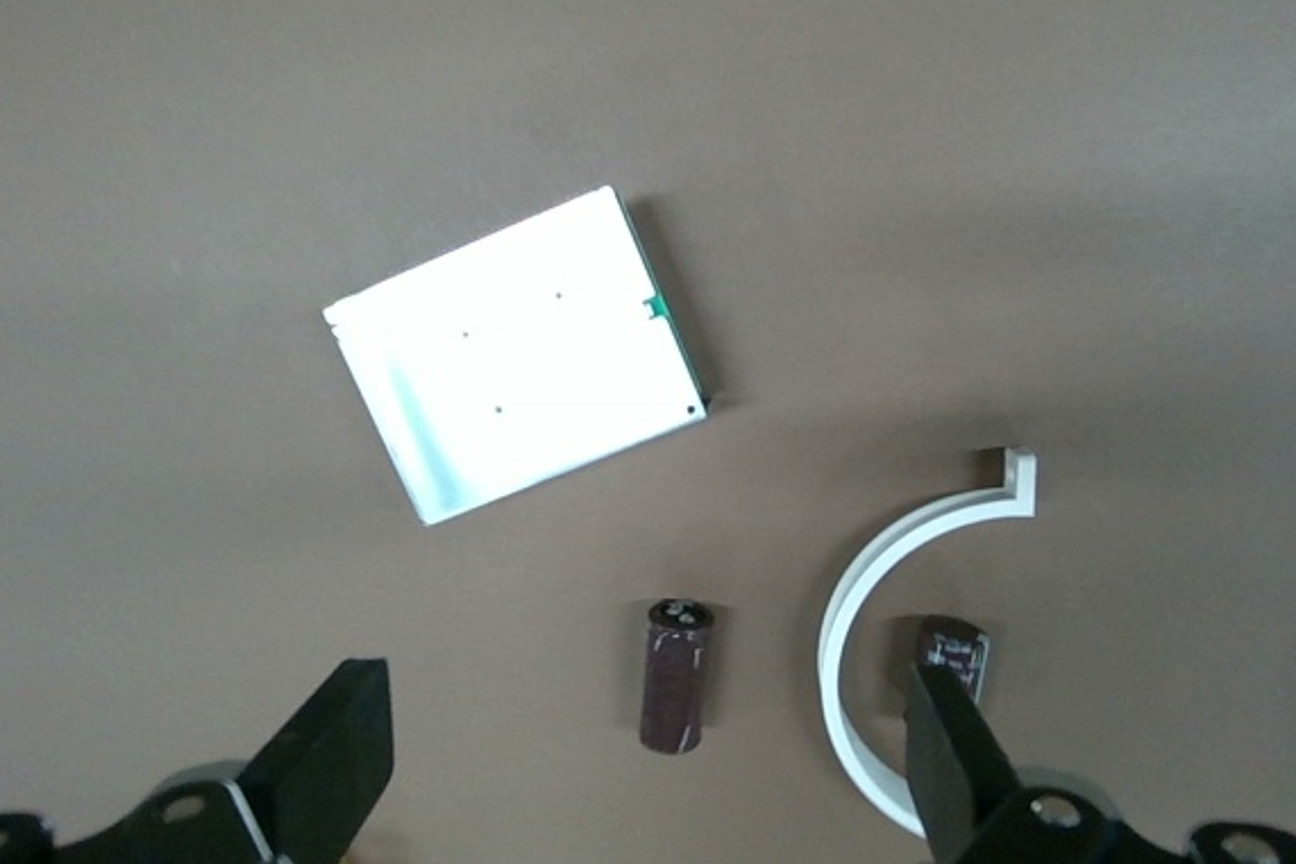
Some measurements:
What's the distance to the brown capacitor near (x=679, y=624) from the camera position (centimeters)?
approx. 38.6 centimeters
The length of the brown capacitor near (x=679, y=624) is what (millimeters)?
approx. 68 millimeters
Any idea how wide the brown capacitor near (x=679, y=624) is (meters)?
approx. 0.026 meters
